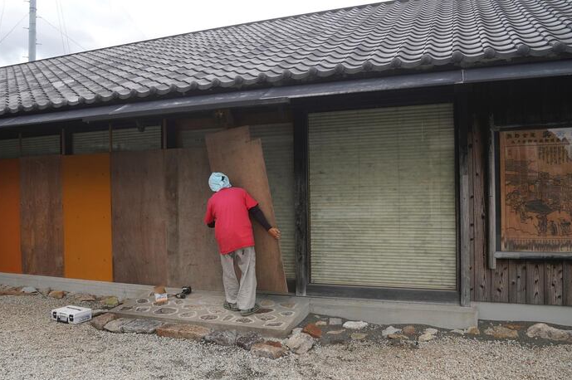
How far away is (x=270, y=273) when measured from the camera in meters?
6.26

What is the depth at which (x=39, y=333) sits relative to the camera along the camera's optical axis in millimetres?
5609

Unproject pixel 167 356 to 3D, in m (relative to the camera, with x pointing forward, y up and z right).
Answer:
(4.83, -1.90, -1.36)

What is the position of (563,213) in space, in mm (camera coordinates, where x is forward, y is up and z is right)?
(5624, -302, 3526)

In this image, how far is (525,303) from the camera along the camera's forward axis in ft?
18.7

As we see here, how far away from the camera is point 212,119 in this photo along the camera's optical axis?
7027 millimetres

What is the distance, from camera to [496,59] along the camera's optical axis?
469 cm

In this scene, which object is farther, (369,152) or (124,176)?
(124,176)

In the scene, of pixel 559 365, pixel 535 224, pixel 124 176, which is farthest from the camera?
pixel 124 176

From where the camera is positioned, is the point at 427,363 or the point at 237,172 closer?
the point at 427,363

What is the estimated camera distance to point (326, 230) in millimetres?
6398

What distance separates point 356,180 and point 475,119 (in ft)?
5.77

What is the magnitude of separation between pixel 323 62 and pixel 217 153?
2044 mm

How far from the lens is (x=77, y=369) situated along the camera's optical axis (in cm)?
443

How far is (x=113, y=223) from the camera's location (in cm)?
747

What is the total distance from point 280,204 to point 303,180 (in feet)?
1.88

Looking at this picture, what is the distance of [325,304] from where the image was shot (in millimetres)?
6200

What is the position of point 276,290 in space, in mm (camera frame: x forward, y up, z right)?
(6308, -1484, -150)

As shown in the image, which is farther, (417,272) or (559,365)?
(417,272)

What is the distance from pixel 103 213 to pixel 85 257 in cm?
92

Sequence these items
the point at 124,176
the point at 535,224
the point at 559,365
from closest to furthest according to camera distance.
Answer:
the point at 559,365
the point at 535,224
the point at 124,176

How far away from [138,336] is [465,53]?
5.20 metres

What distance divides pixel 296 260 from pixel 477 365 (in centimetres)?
274
